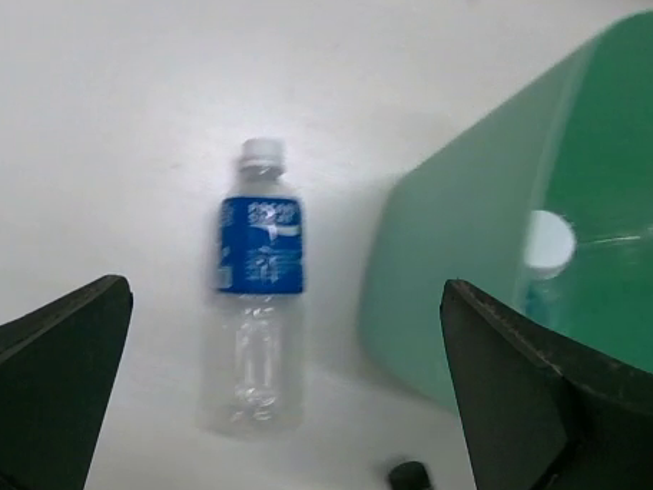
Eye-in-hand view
Is the tool tip left of the blue label at pixel 261,261? (yes/no)
=> no
What's the lateral misalignment of the short bottle at pixel 258,371 relative to the jaws?
=> Around 3.0 centimetres left.
Would the hand remain short of the blue label at pixel 261,261 following a 6 centimetres forward move along its axis? (yes/no)
=> yes
